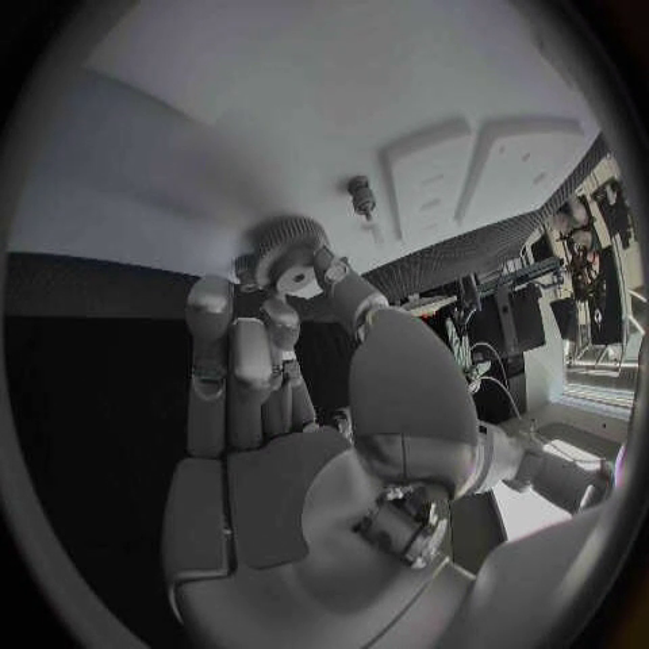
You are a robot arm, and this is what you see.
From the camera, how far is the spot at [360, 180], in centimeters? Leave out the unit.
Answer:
9.3
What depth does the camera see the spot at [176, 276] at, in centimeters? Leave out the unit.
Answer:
13.2
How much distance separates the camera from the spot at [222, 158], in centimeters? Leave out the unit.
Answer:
6.0
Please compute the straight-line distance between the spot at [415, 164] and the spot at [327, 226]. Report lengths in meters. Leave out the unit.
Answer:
0.073
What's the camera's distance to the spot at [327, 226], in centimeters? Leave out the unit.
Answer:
13.3
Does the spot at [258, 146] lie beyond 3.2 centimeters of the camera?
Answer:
Yes.
